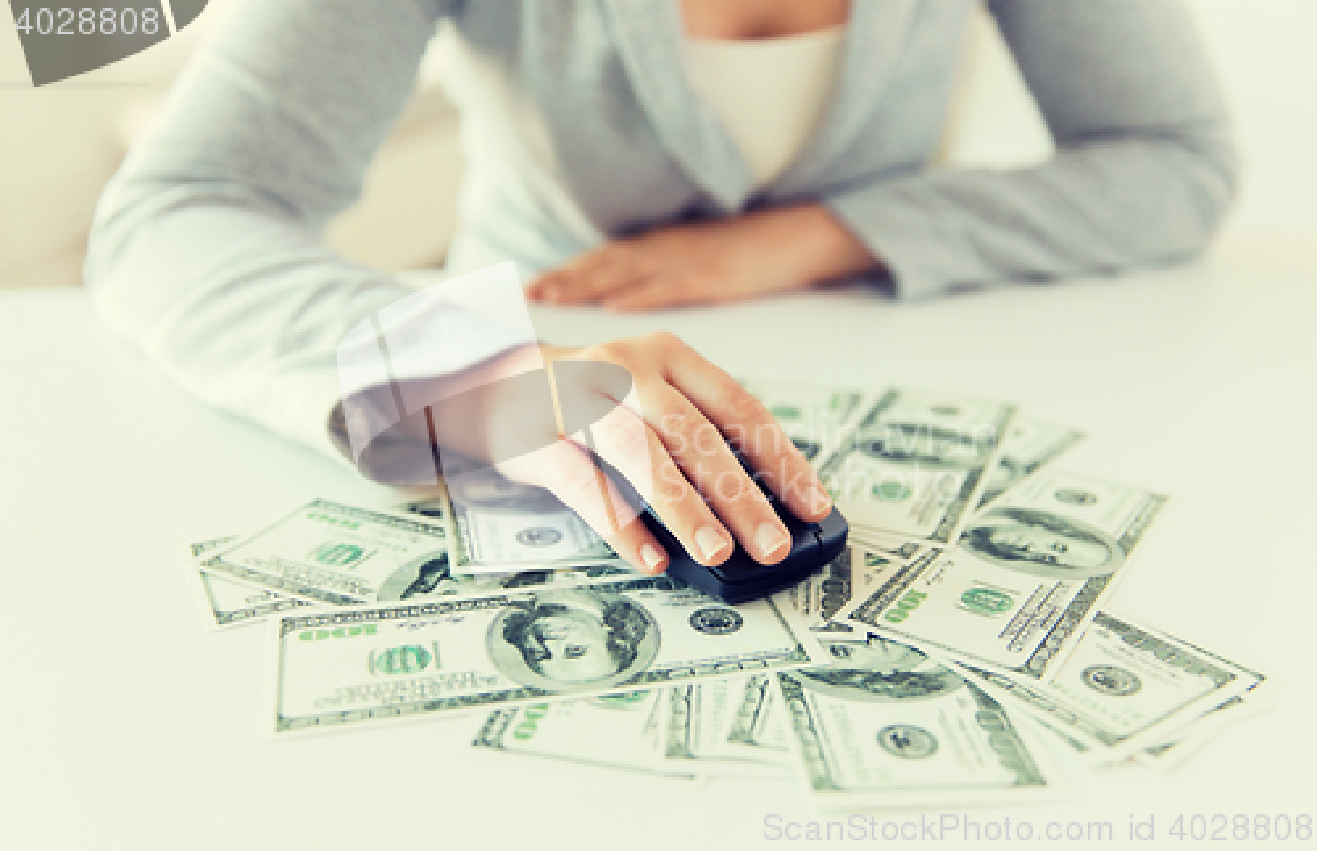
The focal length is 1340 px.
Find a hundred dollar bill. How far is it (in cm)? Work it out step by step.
Pixel: (517, 652)
Edges: (280, 673), (786, 625)
Size in the image = √((786 - 280)² + (673 - 625)²) = 508 px
Actual size ≈ 14.9 cm
Distance from the camera = focal length · actual size / size in the image = 1340 · 14.9 / 508 = 39.3 cm
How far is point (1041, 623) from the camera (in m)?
0.41
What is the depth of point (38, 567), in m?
0.43
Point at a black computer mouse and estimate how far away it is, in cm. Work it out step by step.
Pixel: (749, 570)
Edges: (667, 570), (844, 541)
Size in the image = √((844 - 667)² + (570 - 541)²) = 179 px
Actual size ≈ 5.5 cm
Distance from the camera = focal length · actual size / size in the image = 1340 · 5.5 / 179 = 41.2 cm
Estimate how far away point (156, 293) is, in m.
0.57
